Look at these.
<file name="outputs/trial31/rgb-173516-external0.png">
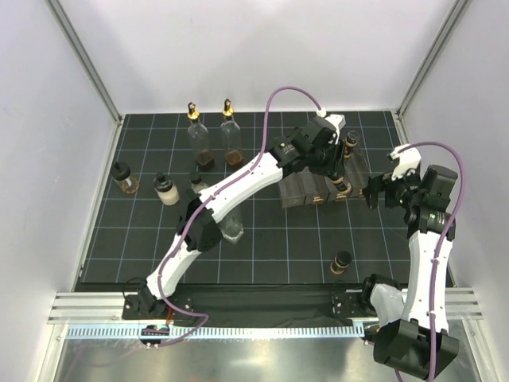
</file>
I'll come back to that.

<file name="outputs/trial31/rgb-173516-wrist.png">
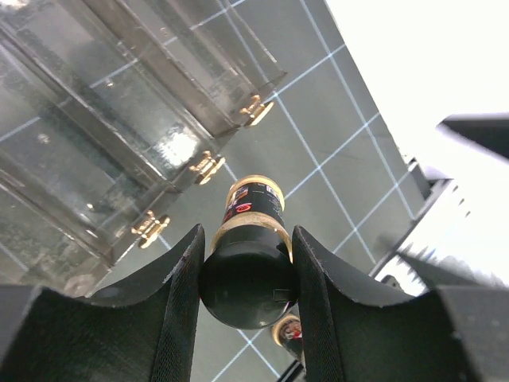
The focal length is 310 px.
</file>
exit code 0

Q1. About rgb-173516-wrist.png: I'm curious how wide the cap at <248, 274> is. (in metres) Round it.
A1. 0.04 meters

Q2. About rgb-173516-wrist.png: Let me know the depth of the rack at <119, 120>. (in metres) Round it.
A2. 0.30 meters

